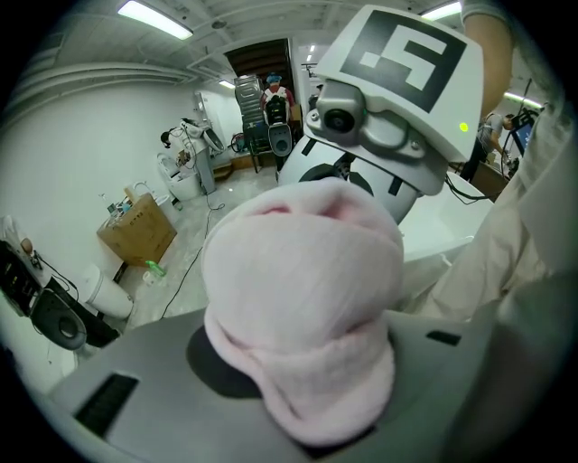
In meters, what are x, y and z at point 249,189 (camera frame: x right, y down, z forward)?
(-0.641, -0.684, 2.081)

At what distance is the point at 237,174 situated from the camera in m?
2.746

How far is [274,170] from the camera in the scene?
2568 mm

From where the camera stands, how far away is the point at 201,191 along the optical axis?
90.13 inches

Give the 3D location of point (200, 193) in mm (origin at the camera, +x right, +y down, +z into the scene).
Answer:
(-1710, -745, 2274)

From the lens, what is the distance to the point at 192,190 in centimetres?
215.9

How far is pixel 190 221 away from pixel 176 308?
1257 mm

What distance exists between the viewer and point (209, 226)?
59.65 inches

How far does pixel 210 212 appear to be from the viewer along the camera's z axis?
1739mm

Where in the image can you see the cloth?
[307,307]

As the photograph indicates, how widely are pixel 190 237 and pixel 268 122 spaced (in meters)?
1.846

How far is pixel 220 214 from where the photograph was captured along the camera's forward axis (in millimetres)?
1666

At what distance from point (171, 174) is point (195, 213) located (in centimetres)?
118.2

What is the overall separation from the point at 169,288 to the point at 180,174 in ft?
7.571

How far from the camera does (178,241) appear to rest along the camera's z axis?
138.7 centimetres
